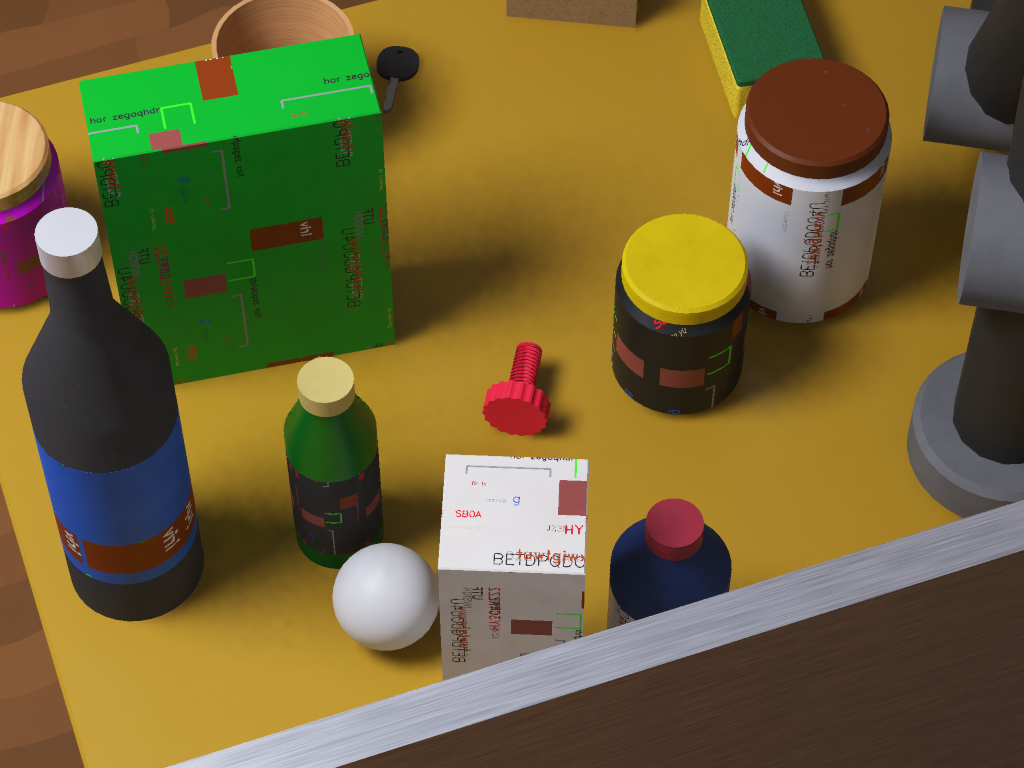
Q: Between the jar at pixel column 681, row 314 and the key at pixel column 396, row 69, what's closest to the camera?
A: the jar
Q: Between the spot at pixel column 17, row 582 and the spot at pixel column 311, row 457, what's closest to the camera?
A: the spot at pixel column 311, row 457
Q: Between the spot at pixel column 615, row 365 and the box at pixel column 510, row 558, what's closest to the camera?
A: the box at pixel column 510, row 558
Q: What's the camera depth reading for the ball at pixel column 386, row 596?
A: roughly 146cm
